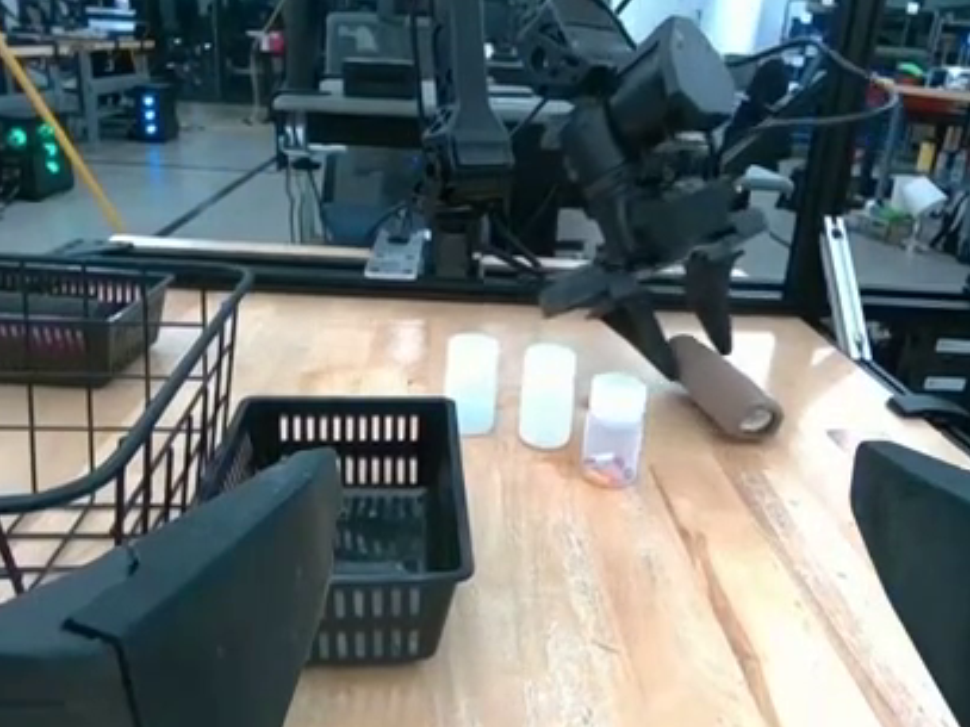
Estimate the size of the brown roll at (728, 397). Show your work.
Actual size ≈ 9.9 cm
Opposite edges: (670, 339), (763, 432)
Apparent size = sqrt((763 - 670)^2 + (432 - 339)^2) = 132 px
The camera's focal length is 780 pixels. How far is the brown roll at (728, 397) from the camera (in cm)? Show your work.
Distance = focal length * actual size / apparent size = 780 * 9.9 / 132 = 58.5 cm
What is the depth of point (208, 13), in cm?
453.0
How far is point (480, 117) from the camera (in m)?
0.712
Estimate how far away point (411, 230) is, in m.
0.872
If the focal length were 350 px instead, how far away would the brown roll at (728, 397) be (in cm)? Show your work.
Distance = focal length * actual size / apparent size = 350 * 9.9 / 132 = 26.2 cm
